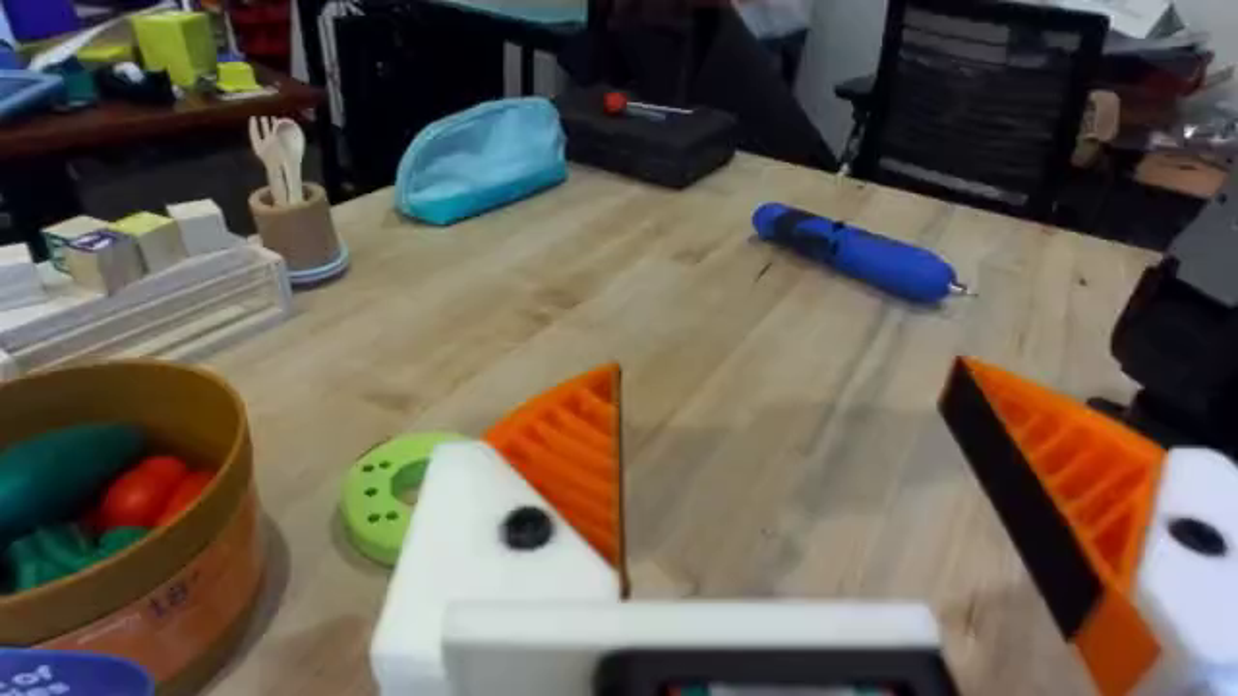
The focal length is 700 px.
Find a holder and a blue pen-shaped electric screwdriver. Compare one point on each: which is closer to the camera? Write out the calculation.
Holder: pixel (298, 234), depth ≈ 56.8 cm
Blue pen-shaped electric screwdriver: pixel (883, 261), depth ≈ 63.7 cm
Depths: 56.8 < 63.7
Closer: holder
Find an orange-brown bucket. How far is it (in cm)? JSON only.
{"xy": [157, 608], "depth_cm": 25.6}
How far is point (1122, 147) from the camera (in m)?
1.593
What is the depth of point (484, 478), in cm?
16.7
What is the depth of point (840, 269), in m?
0.677
